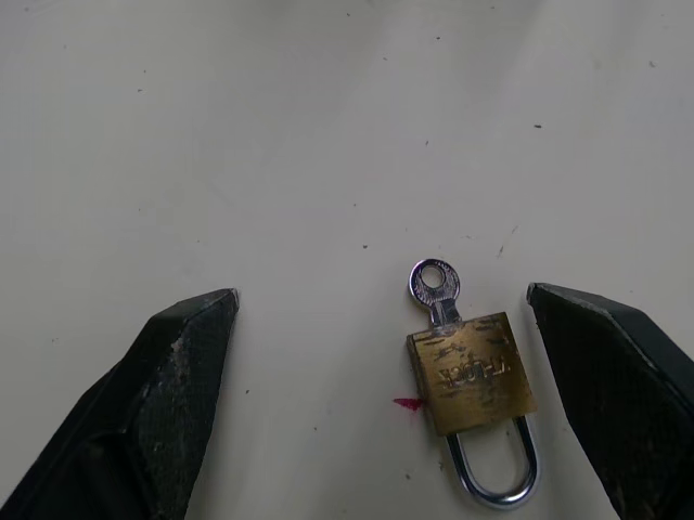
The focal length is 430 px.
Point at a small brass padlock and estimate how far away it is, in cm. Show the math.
Location: (473, 385)
Edge pixels: (424, 398), (522, 367)
Span in pixels = √((522 − 424)² + (398 − 367)²) = 103 px
Actual span ≈ 2.3 cm
Depth = focal length × actual span ÷ span in pixels = 430 × 2.3 ÷ 103 = 9.6 cm
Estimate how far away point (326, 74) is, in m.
0.125
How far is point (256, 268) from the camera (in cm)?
10.9
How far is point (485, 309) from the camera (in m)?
0.108
